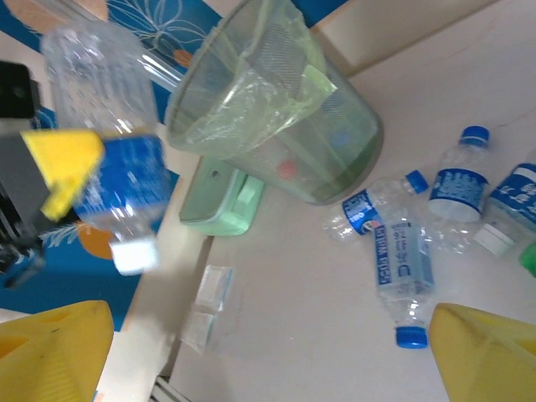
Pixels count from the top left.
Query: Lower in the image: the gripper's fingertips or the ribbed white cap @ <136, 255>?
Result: In the image, the gripper's fingertips appear lower than the ribbed white cap @ <136, 255>.
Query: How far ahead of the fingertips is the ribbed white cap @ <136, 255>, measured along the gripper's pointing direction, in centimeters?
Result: The approach-axis offset between the TCP and the ribbed white cap @ <136, 255> is 12 cm.
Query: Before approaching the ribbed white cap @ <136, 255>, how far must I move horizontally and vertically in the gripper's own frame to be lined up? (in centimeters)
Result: To line the gripper up with the ribbed white cap @ <136, 255> in its own frame, it should move 9 cm to the left and 6 cm down.
